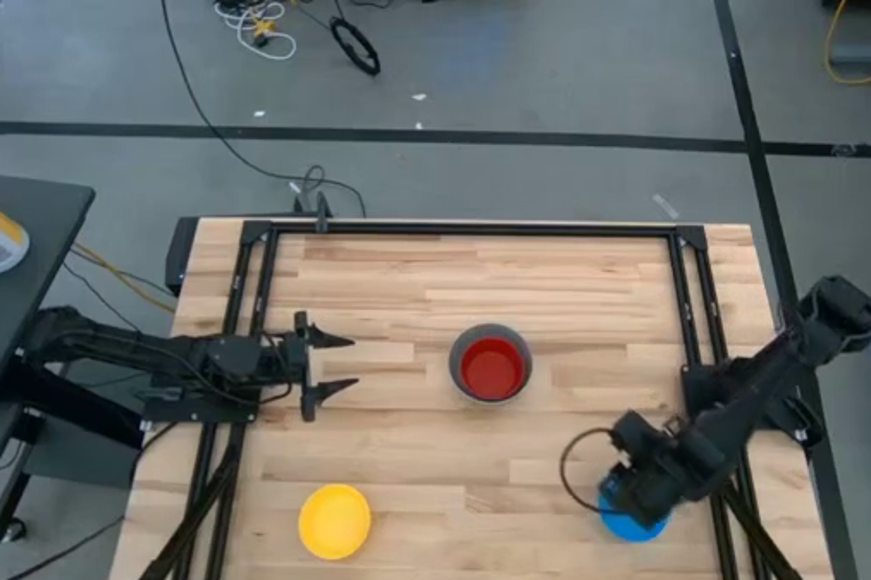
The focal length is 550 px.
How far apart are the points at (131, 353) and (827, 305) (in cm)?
97.5
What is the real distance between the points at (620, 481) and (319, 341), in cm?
53.4
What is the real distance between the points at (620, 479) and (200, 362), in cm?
66.6
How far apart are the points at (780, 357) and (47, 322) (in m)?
1.05
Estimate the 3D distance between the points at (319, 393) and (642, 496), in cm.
50.8
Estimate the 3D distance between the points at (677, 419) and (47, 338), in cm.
99.6
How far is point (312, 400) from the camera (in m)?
0.87
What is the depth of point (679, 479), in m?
0.70
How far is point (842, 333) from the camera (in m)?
0.69
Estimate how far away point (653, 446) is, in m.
0.81
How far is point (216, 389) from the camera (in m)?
0.91
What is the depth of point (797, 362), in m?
0.65
